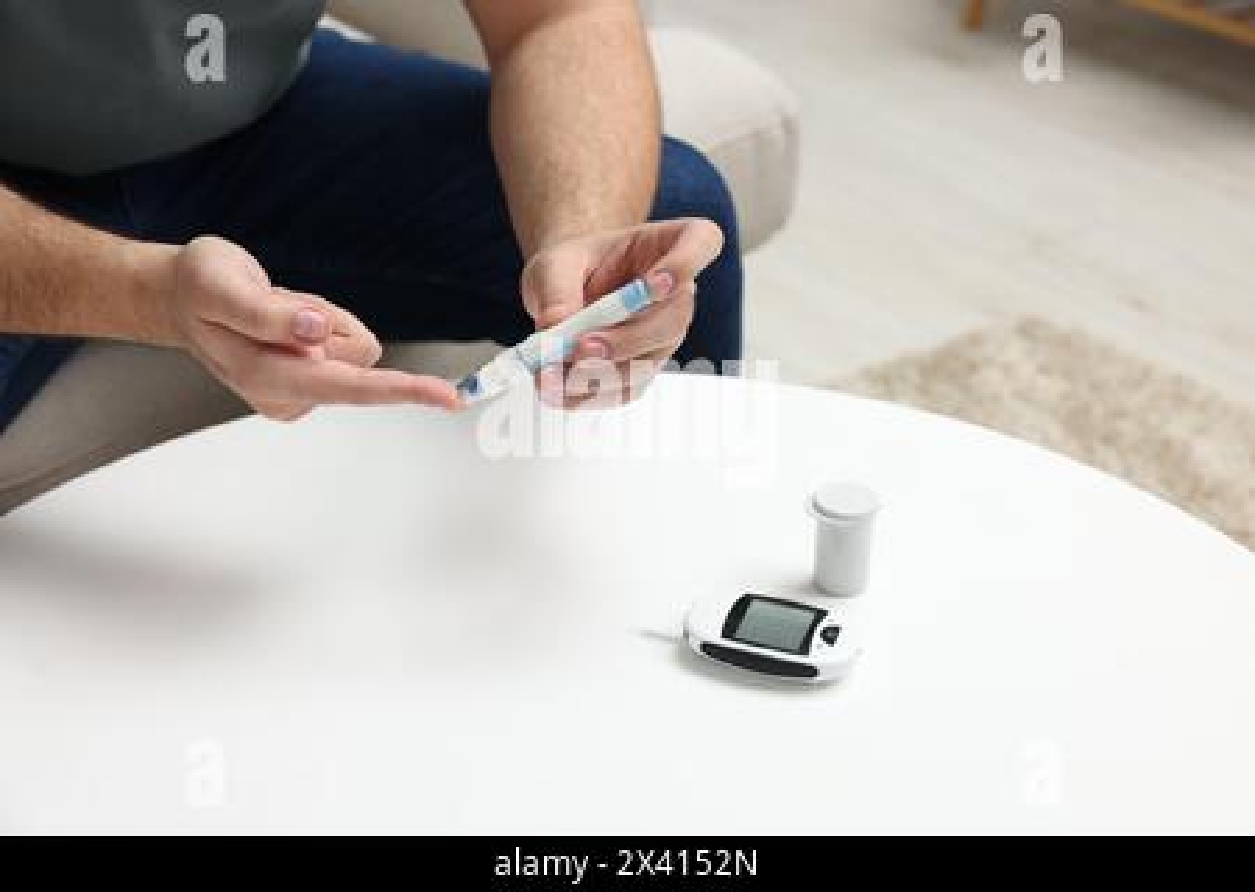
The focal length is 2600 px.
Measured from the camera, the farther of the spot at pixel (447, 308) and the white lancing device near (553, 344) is the spot at pixel (447, 308).
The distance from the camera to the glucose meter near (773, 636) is 117 cm.
